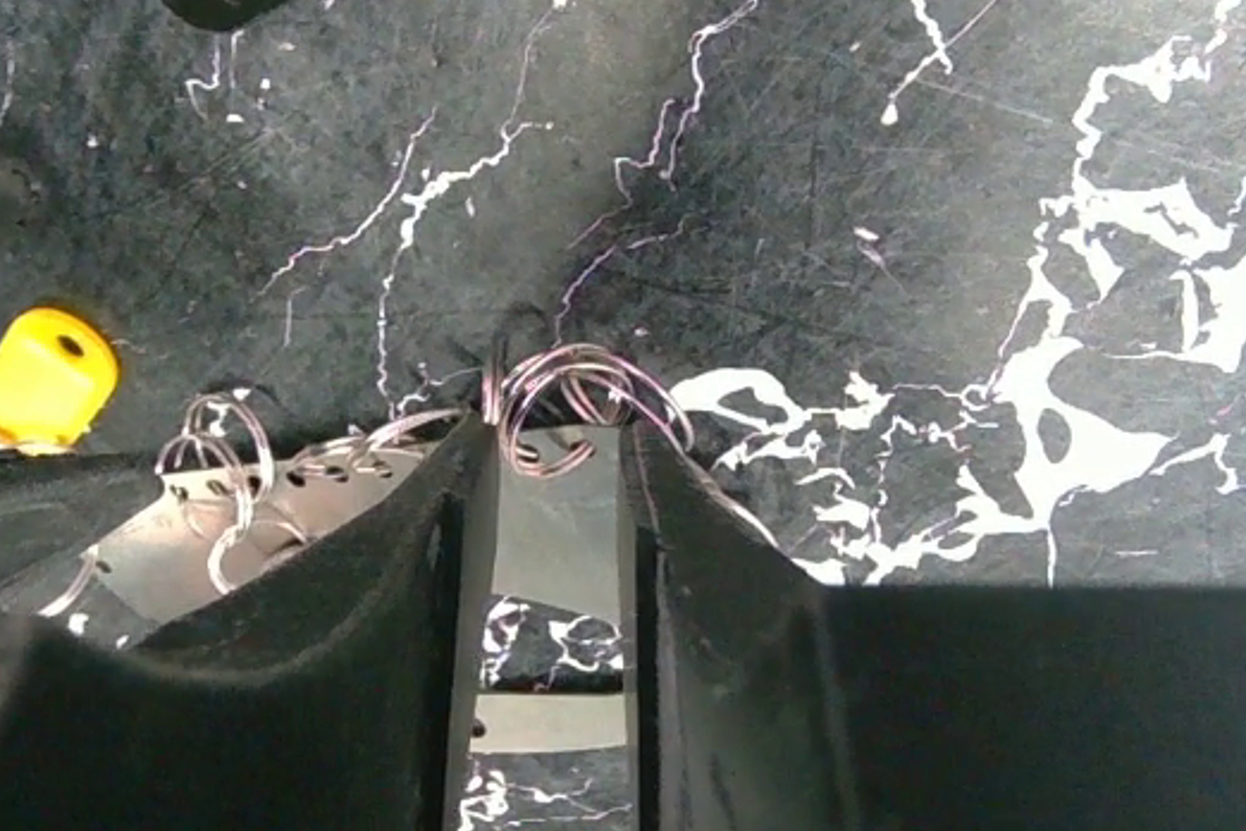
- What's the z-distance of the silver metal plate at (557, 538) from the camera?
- 19.2 centimetres
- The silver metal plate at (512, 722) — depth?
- 21.9 centimetres
